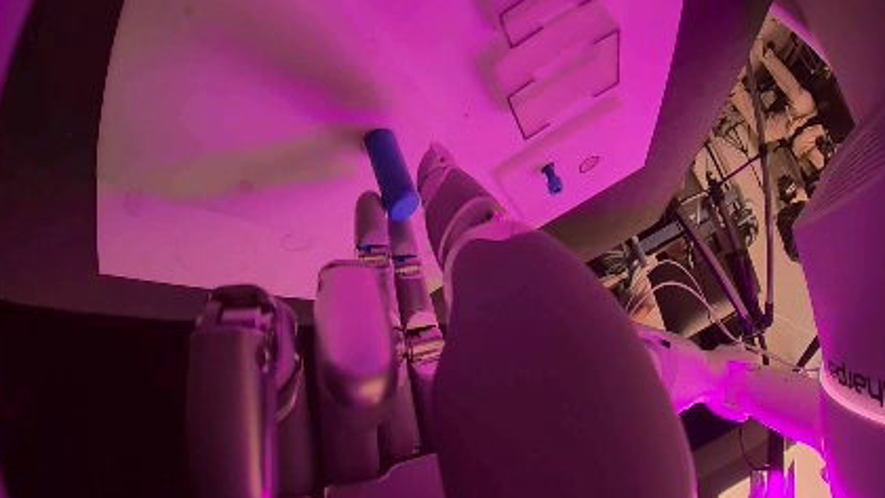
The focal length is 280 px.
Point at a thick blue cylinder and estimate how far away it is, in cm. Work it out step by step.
Location: (401, 199)
Endpoints: (374, 132), (407, 219)
Apparent size = sqrt((407 - 374)^2 + (219 - 132)^2) = 93 px
True size ≈ 4.4 cm
Distance = focal length * true size / apparent size = 280 * 4.4 / 93 = 13.2 cm
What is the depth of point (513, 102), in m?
0.137
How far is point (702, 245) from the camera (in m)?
0.563
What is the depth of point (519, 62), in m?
0.124
